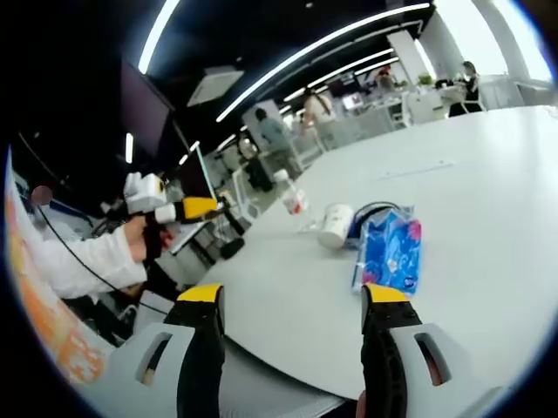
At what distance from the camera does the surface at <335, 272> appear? approximately 32.8 cm
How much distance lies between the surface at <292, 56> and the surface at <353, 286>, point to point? approximately 454.4 cm
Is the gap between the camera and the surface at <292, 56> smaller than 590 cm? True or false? true
